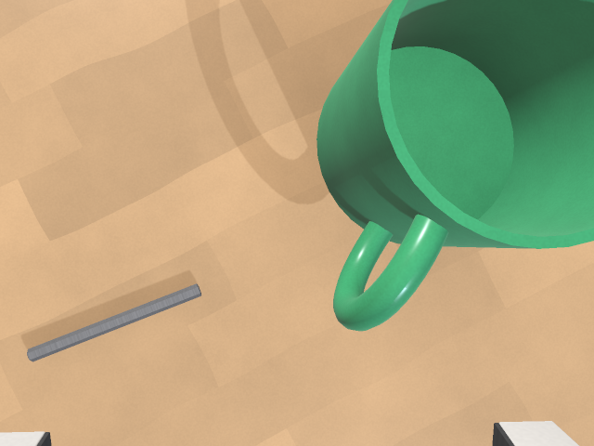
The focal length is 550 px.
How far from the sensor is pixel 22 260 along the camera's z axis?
0.209m

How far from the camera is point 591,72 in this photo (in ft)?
0.590

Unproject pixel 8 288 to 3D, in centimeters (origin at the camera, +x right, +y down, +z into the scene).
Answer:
(-11.1, 2.5, 20.8)

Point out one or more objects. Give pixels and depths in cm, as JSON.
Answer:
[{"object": "mug", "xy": [491, 134], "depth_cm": 23.0}]

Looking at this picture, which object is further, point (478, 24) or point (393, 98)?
point (393, 98)

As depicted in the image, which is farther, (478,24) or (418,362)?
(418,362)

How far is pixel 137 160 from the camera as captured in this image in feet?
0.708

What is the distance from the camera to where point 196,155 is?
0.219 metres

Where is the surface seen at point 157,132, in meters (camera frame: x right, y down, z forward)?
(-0.055, -0.036, 0.217)

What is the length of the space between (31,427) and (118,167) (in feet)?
0.345

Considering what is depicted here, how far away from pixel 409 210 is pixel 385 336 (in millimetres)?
86

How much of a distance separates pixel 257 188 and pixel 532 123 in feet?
0.357

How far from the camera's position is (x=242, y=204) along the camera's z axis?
0.220m

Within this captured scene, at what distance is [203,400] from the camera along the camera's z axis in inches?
8.50

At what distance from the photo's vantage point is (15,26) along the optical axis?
212mm

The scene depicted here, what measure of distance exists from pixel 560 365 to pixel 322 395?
0.100 m

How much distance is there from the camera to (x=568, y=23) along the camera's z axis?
0.176m
